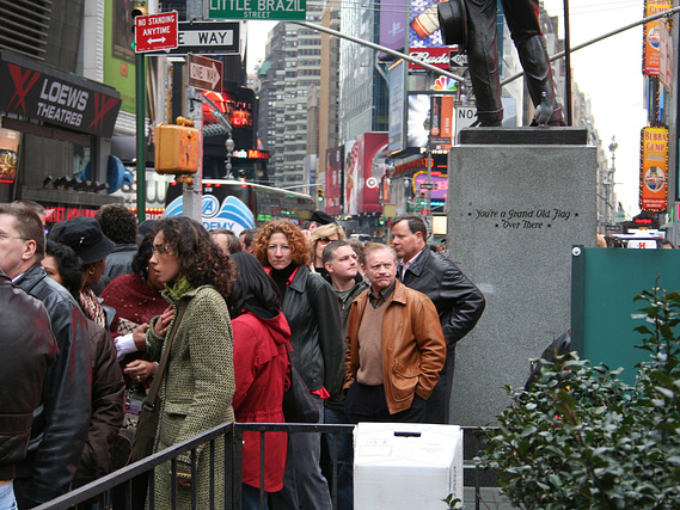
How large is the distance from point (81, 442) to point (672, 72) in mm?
55554

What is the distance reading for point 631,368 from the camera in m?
4.97

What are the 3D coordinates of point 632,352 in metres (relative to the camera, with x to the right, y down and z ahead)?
(1.55, 0.52, 4.98)

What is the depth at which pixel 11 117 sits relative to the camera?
2294cm

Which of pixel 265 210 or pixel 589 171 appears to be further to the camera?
pixel 265 210

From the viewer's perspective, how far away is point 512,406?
3141 mm

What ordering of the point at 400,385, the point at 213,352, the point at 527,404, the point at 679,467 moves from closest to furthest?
1. the point at 679,467
2. the point at 527,404
3. the point at 213,352
4. the point at 400,385

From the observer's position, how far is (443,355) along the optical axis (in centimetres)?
613

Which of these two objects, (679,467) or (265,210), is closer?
(679,467)

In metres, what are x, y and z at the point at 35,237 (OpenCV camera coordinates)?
(-1.46, -0.09, 4.48)

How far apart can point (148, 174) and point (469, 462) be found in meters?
32.1

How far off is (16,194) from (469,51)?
19.4 m

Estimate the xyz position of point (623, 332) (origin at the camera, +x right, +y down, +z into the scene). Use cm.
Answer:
(151, 41, 502)

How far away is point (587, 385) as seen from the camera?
318 centimetres

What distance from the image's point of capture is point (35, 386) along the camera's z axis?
3.77m

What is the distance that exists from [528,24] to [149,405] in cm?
467

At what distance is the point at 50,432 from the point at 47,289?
0.72m

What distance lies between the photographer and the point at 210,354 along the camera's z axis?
4664 mm

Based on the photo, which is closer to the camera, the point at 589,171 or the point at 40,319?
the point at 40,319

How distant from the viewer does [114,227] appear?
24.7 ft

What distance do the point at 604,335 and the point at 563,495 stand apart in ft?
8.65

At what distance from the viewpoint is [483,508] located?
192 inches

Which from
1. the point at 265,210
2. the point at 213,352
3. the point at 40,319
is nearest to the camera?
the point at 40,319
